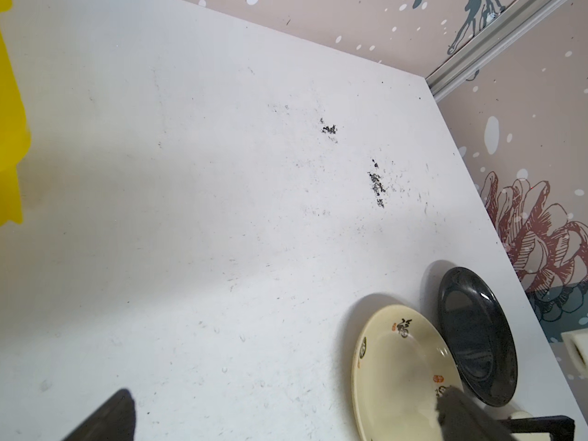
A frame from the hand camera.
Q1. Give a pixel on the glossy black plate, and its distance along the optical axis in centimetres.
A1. (476,333), 40.0 centimetres

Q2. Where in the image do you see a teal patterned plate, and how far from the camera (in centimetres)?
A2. no teal patterned plate in view

